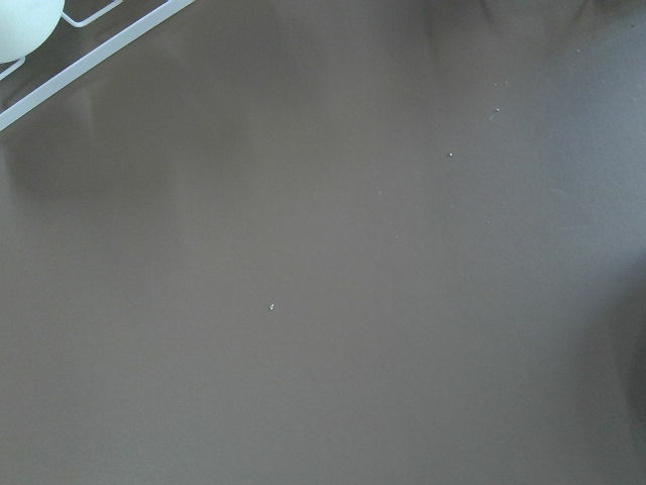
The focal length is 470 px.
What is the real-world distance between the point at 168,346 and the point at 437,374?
19.4cm

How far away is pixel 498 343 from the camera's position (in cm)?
33.7

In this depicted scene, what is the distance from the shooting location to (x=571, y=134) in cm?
34.7

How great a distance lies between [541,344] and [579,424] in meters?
0.063

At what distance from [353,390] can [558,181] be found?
0.213 m

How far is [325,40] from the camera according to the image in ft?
1.156

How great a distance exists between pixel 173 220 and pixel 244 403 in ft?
0.464

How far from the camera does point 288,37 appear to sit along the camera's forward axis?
352 millimetres

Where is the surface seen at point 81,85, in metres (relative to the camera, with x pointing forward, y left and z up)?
(0.350, 0.181, 0.120)

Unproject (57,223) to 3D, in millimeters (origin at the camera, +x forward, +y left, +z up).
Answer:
(343, 195, 16)

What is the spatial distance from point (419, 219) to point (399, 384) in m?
0.119

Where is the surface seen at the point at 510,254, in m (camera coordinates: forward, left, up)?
(0.341, -0.136, -0.006)

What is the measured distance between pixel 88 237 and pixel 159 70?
0.443ft

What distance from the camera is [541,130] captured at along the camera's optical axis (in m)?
0.347

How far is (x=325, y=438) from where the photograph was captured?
1.091 ft

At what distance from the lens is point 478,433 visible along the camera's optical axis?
333 millimetres

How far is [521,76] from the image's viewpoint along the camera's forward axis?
35.0 cm

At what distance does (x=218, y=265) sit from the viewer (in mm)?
341
